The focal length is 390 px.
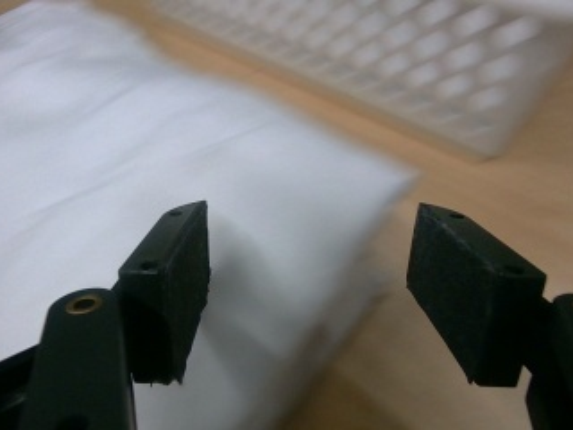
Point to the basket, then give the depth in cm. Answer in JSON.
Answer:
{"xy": [394, 61], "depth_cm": 19.0}

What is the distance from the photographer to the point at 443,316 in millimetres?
86

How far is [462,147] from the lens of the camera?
20.0cm

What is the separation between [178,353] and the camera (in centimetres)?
7.5

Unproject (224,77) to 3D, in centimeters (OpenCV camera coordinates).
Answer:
(-4.0, -8.9, 25.0)

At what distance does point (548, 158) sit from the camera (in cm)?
19.5

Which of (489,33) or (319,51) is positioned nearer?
(489,33)

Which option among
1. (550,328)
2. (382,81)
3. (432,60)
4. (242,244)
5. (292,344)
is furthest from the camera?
(382,81)

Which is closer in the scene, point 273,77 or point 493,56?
point 493,56

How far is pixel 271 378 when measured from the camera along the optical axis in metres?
0.115

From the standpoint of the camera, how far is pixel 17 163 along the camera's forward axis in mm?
201

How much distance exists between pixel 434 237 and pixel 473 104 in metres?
0.117

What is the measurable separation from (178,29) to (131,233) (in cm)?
19.5

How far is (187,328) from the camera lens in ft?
0.269

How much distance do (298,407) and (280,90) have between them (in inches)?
6.95

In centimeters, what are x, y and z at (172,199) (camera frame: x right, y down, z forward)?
(-4.9, -0.6, 16.5)

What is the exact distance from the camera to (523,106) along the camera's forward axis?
0.169 m

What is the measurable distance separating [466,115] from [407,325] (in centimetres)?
10.3
